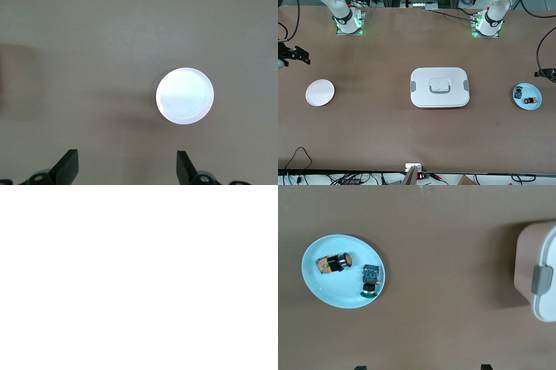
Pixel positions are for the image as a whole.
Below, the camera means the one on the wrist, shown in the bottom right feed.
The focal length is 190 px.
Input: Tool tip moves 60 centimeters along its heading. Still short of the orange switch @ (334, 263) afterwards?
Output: No
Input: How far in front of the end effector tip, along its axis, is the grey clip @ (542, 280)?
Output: Approximately 23.5 centimeters.
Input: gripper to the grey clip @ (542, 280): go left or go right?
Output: Hmm, right.
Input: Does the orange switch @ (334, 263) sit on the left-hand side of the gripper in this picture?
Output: Yes
